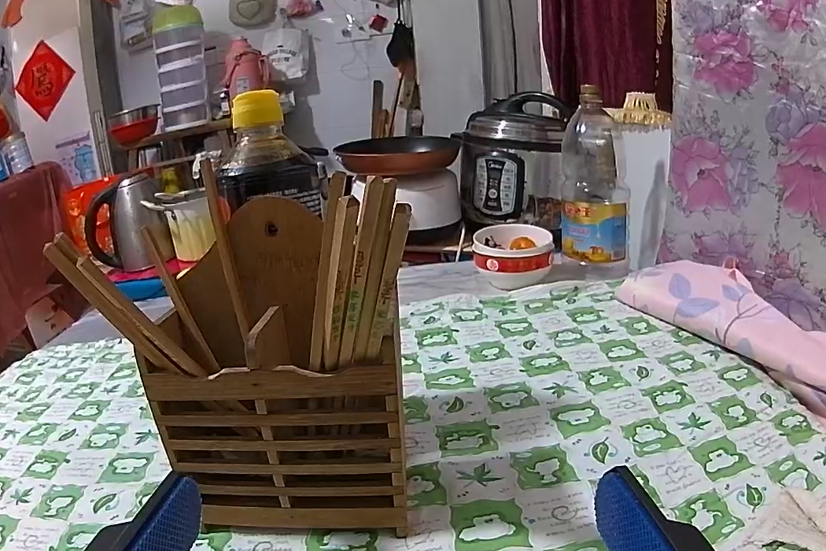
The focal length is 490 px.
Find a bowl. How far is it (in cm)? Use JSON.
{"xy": [508, 268], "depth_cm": 64.0}
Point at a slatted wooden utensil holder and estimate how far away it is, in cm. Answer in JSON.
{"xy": [289, 445], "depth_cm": 25.4}
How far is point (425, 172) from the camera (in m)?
0.852
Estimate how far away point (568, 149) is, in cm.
66.7
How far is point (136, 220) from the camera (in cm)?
94.3
